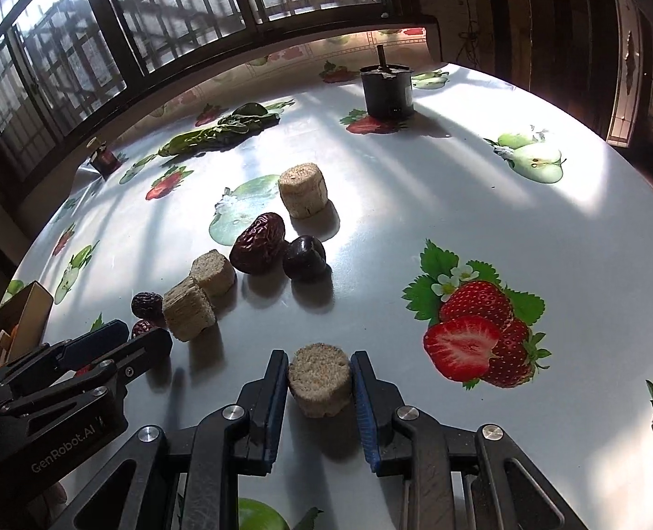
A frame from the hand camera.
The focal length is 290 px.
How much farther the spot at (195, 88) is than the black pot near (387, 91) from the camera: 8.5 inches.
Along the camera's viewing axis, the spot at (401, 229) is 6.9 inches out.
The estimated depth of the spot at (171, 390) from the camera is 5.3 inches.
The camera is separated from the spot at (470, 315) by 5.1 inches.
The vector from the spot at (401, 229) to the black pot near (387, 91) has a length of 7.7 inches.
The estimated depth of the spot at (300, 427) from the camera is 4.4 inches.
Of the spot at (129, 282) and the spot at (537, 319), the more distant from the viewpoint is the spot at (129, 282).
